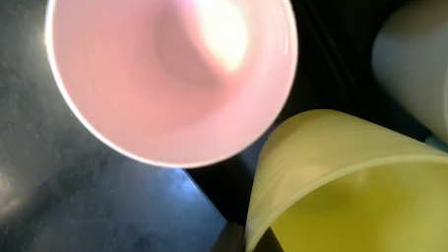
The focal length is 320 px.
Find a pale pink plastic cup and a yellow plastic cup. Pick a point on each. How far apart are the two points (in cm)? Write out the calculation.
Pale pink plastic cup: pixel (171, 37), depth ≈ 15.9 cm
Yellow plastic cup: pixel (410, 232), depth ≈ 12.3 cm
Offset across the image ≈ 13.2 cm
Depth offset = 15.9 − 12.3 = 3.6 cm
Straight-line distance = √(offset across the image² + depth offset²) = √(13.2² + 3.6²) = 13.7 cm
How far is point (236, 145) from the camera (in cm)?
11.3
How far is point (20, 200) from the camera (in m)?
0.206
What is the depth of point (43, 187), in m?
0.204
